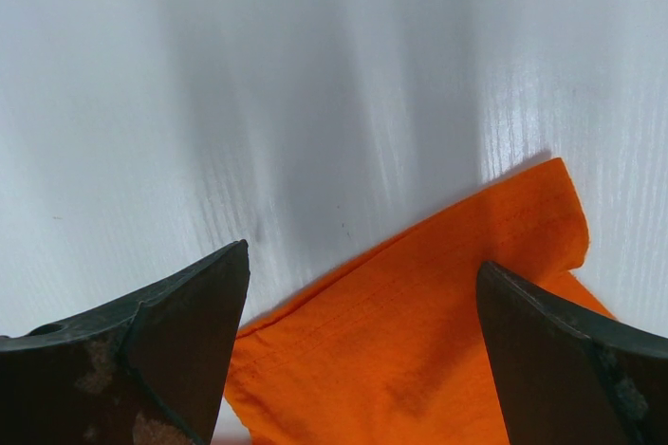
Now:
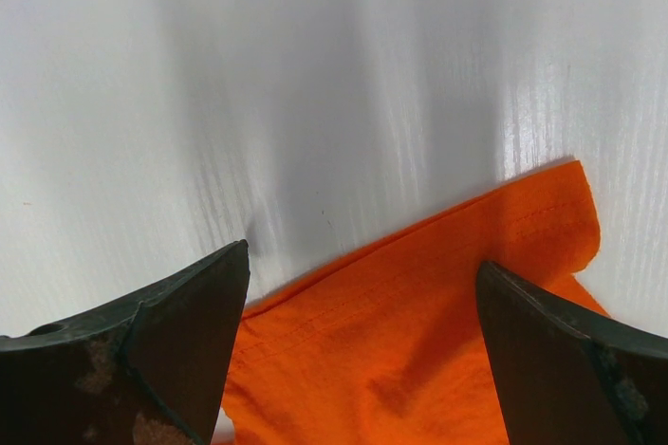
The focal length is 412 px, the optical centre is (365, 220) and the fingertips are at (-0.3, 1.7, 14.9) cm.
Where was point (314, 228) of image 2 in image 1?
[318, 232]
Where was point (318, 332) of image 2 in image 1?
[326, 338]
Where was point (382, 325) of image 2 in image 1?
[388, 328]
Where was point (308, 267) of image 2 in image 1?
[314, 275]
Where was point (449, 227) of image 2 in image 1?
[443, 227]
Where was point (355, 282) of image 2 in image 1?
[357, 287]
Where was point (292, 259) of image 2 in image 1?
[299, 266]
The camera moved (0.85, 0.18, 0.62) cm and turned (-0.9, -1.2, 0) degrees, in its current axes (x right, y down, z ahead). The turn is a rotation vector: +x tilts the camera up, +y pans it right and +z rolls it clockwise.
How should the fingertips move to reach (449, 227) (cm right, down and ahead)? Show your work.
Same point in image 1: (443, 227)
Lens distortion: small
Without the rotation = (443, 227) rotated by (0.9, 1.2, 0) degrees = (452, 221)
Parallax in y = 221 - 227 = -6 px, too small to triangulate
Estimated depth ≈ 14.6 cm
Right of the camera = (x - centre x) × depth / focal length = (449 - 365) × 14.6 / 412 = 3.0 cm
Down from the camera = (y - centre y) × depth / focal length = (227 - 220) × 14.6 / 412 = 0.2 cm
Offset = (right, down, depth) - fingertips = (3.0, 0.2, 14.6) - (-0.3, 1.7, 14.9) = (3.3, -1.5, -0.3) cm
Would the fingertips close on that exact spot? maybe
